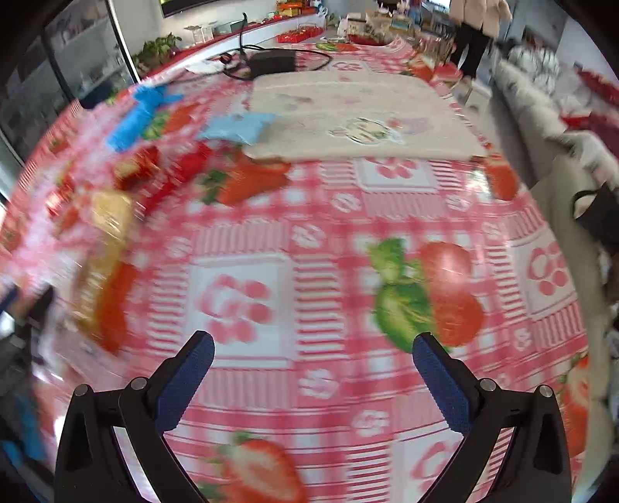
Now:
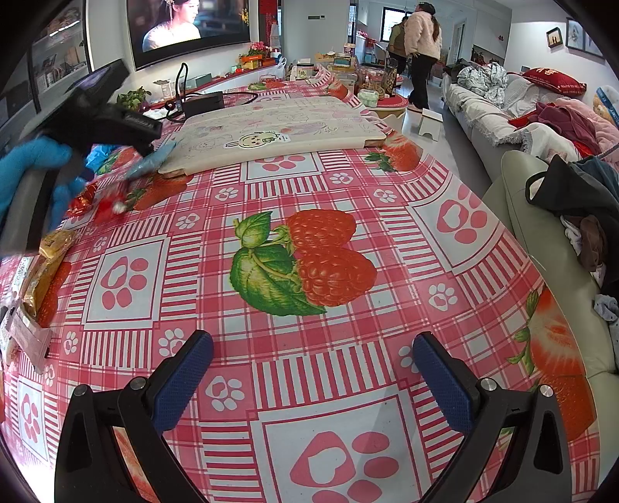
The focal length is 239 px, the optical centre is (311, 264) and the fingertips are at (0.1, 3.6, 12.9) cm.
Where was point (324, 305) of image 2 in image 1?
[451, 346]
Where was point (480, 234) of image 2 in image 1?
[557, 291]
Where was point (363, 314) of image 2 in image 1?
[474, 353]
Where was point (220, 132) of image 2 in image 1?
[313, 109]
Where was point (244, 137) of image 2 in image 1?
[350, 124]
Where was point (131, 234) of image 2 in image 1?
[227, 242]
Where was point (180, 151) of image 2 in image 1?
[272, 130]
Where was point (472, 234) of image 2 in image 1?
[551, 288]
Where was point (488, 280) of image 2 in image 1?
[553, 331]
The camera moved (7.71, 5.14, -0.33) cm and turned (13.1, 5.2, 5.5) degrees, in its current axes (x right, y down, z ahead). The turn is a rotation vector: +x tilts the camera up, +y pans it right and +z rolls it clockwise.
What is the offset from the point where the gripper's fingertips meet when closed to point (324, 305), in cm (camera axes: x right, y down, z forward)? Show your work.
Same point in image 1: (451, 346)
Lens distortion: too large to triangulate
Depth by eye ≈ 12.4 cm
Right of the camera = (x - centre x) × depth / focal length = (324 - 311) × 12.4 / 239 = 0.7 cm
Down from the camera = (y - centre y) × depth / focal length = (305 - 264) × 12.4 / 239 = 2.1 cm
Offset = (right, down, depth) - fingertips = (0.7, 2.1, 12.4) - (0.1, 3.6, 12.9) = (0.6, -1.5, -0.5) cm
Between the fingers? maybe
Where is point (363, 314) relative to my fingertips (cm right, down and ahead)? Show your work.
Same point in image 1: (474, 353)
Lens distortion: too large to triangulate
Depth by eye ≈ 12.1 cm
Right of the camera = (x - centre x) × depth / focal length = (363 - 311) × 12.1 / 239 = 2.6 cm
Down from the camera = (y - centre y) × depth / focal length = (314 - 264) × 12.1 / 239 = 2.5 cm
Offset = (right, down, depth) - fingertips = (2.6, 2.5, 12.1) - (0.1, 3.6, 12.9) = (2.5, -1.1, -0.8) cm
Between the fingers? maybe
